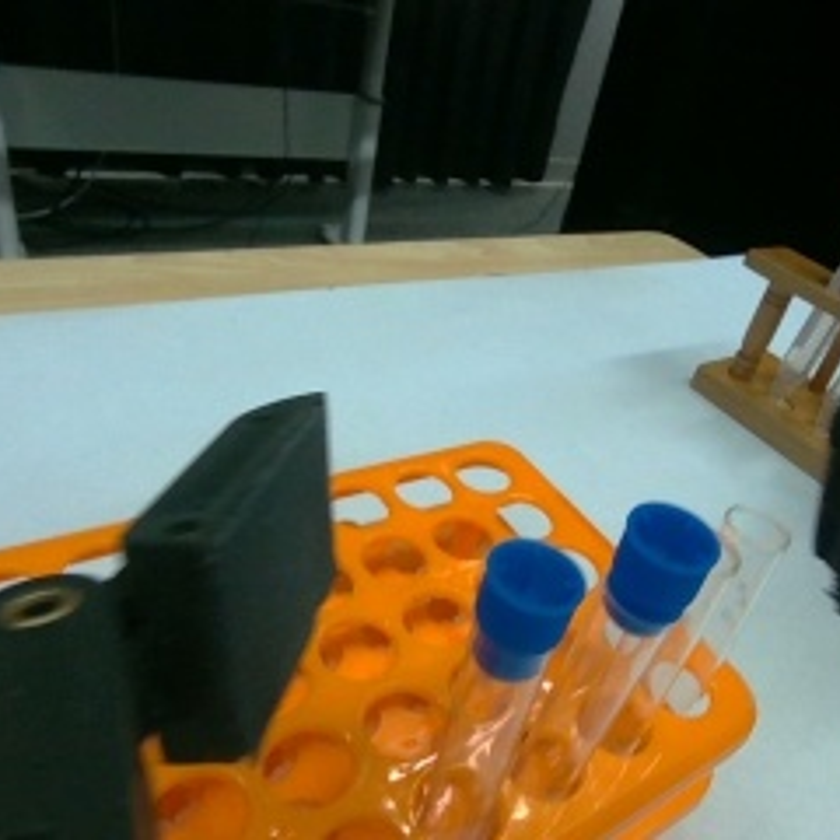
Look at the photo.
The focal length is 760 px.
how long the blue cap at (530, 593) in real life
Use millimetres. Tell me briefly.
Physically, the blue cap at (530, 593) is about 22 millimetres in length.
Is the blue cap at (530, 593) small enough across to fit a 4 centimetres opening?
yes
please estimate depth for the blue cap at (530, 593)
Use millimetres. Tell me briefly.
In camera coordinates, the blue cap at (530, 593) has a depth of 116 millimetres.
